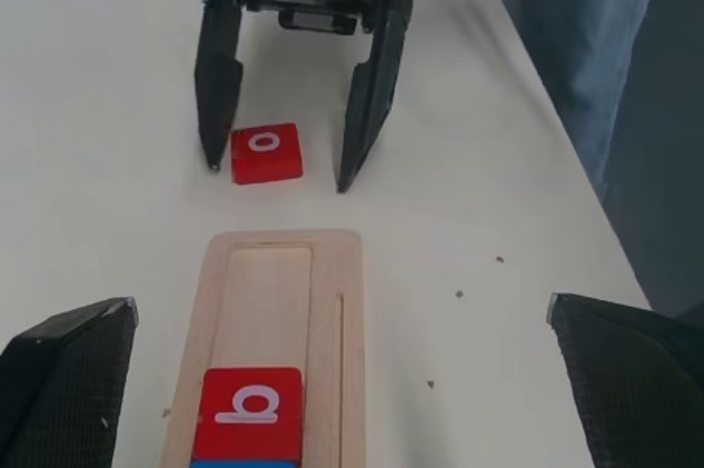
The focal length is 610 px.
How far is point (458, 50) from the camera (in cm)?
33.1
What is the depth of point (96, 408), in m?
0.085
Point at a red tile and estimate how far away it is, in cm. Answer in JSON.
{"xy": [250, 419], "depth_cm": 16.0}
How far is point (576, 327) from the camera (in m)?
0.094
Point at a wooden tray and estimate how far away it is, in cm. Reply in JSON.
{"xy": [281, 294], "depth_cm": 21.1}
